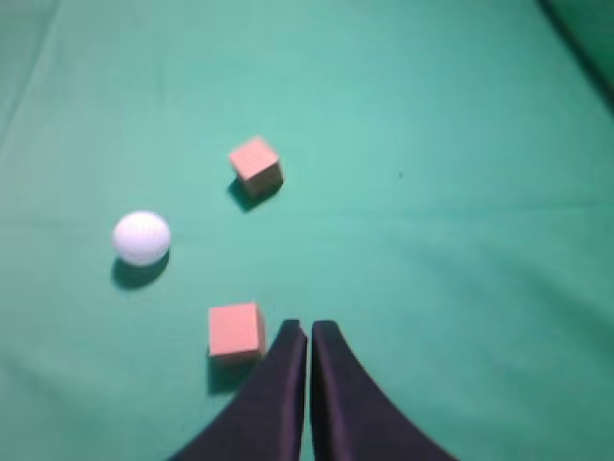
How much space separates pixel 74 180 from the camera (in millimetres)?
420

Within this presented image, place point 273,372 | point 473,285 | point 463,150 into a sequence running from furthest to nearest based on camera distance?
1. point 463,150
2. point 473,285
3. point 273,372

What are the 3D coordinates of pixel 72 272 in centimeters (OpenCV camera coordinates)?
(-18.5, 4.6, 37.1)

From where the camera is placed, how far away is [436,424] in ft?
0.947

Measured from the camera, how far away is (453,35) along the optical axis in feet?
1.526

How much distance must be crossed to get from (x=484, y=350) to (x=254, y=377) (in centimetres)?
26.1

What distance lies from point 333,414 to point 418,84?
40.3cm

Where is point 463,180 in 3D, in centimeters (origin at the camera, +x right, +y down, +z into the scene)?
(12.3, -2.6, 37.6)

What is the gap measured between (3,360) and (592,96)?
507 millimetres

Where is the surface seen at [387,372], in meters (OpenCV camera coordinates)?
(0.051, 0.103, 0.308)

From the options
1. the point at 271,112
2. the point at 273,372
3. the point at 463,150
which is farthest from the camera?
the point at 271,112

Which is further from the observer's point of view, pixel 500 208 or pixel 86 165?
pixel 86 165

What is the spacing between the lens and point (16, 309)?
358 millimetres

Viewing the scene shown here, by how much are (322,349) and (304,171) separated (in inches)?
12.10

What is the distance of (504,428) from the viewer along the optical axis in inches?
11.16

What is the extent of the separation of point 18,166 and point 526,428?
0.456 m

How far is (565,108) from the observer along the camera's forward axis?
40.1 cm

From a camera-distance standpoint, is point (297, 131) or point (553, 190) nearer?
point (553, 190)

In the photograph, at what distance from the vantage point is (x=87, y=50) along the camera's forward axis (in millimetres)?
516

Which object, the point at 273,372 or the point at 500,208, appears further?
the point at 500,208

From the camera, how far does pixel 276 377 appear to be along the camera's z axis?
0.086 meters

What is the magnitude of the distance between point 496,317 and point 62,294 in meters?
0.316

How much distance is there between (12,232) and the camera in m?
0.396
